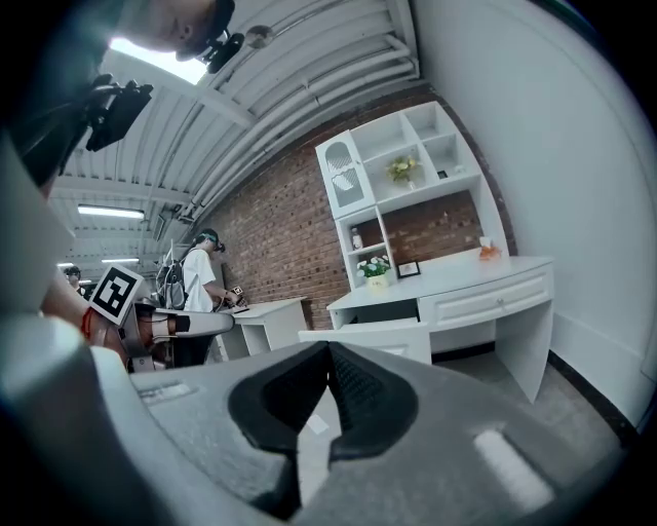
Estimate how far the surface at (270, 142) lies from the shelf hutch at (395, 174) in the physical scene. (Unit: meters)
1.550m.
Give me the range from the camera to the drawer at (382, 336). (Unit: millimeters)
360mm.
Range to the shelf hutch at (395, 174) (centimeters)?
96.0cm.
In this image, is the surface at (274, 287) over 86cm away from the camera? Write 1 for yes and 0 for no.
1
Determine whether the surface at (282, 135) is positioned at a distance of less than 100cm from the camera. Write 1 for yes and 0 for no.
0
